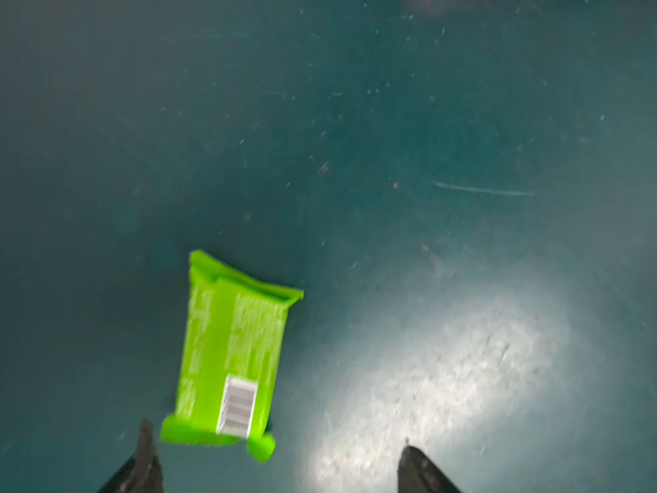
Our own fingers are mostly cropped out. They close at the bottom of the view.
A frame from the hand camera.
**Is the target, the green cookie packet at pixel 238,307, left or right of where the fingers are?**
For the green cookie packet at pixel 238,307, it's left.

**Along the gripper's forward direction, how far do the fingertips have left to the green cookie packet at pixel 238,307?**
The green cookie packet at pixel 238,307: 0.058 meters.

